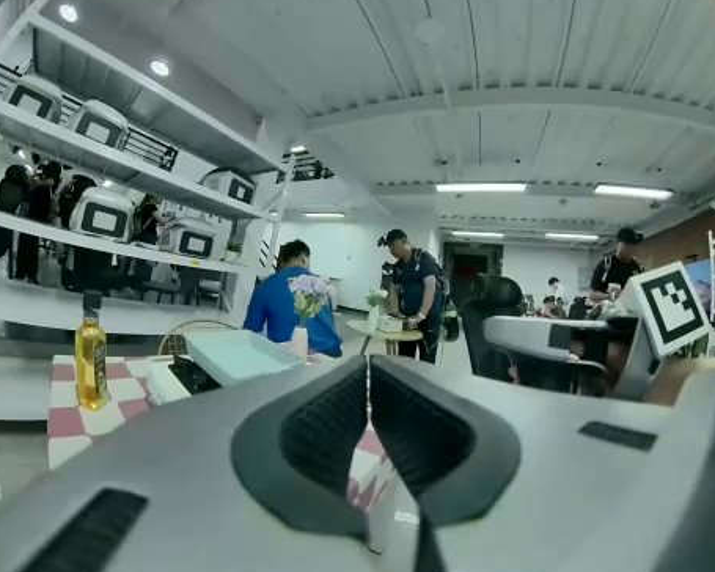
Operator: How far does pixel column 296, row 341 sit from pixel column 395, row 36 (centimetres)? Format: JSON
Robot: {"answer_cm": 216.4}
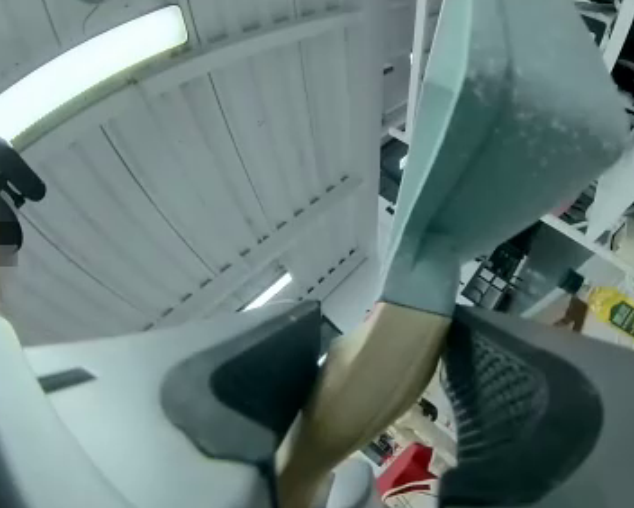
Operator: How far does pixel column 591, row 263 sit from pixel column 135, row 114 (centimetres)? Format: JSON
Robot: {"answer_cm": 350.5}
